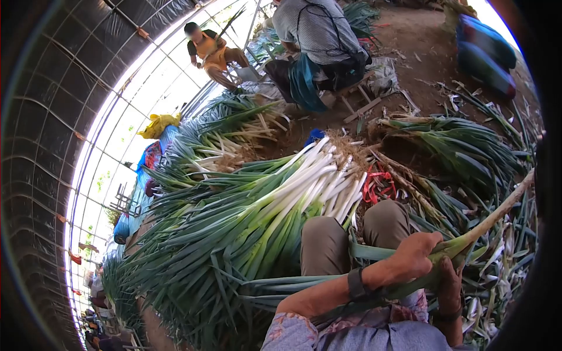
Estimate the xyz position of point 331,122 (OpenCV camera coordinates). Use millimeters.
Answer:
(374, -362, 1120)

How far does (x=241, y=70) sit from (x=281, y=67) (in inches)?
36.71

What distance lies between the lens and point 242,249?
63.5cm

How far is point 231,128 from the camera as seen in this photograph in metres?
1.400

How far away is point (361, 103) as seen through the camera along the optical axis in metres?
1.018

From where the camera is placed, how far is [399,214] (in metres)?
0.336

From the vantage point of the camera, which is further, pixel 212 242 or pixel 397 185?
pixel 397 185

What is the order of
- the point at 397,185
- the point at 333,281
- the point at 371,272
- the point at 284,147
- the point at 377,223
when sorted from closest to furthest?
the point at 371,272 < the point at 333,281 < the point at 377,223 < the point at 397,185 < the point at 284,147

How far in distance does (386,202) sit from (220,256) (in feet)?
2.027

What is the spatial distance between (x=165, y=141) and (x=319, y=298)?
2421 millimetres

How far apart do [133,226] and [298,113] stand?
10.399 ft

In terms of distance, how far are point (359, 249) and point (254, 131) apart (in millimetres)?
1162

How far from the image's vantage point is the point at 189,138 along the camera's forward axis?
142.5cm

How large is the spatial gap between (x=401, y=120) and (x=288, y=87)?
70.1 centimetres

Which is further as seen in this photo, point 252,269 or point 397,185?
point 397,185

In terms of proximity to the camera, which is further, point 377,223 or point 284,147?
point 284,147

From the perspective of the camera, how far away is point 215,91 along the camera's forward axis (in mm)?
2425

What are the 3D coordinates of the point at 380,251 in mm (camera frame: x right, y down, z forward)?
(218, 155, 303)

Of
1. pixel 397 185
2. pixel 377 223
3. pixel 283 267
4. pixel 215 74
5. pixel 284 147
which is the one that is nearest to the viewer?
pixel 377 223

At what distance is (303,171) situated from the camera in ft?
2.316

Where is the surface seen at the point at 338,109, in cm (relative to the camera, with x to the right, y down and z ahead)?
(42.9, -45.6, 110.5)

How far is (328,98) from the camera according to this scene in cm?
122.1

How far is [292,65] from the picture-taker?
893 millimetres
